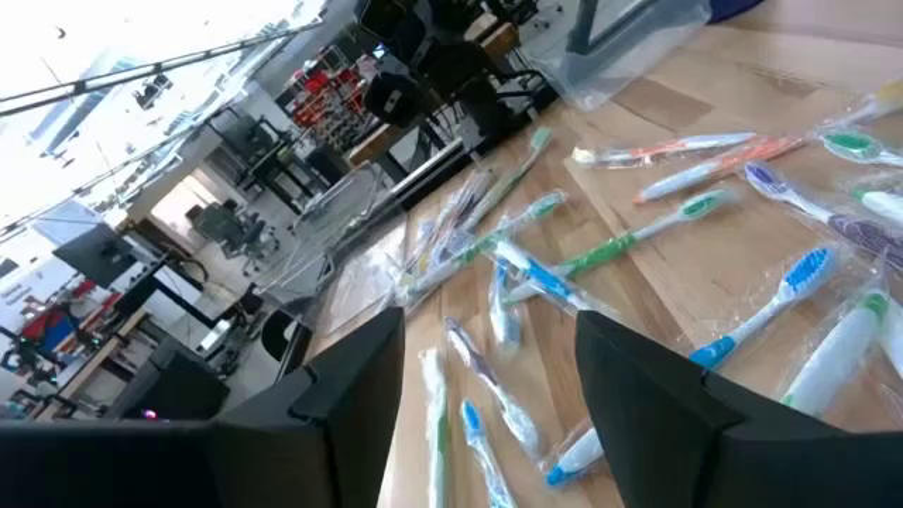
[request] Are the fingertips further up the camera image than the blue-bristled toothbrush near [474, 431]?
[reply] Yes.
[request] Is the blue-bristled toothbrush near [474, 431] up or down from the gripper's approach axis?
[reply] Down.
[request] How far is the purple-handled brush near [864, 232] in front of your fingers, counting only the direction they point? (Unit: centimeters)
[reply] 12.1cm.
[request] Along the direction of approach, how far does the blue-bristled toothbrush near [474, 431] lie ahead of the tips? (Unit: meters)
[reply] 0.146m.
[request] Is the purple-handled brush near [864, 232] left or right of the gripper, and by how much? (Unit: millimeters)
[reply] 194mm right.
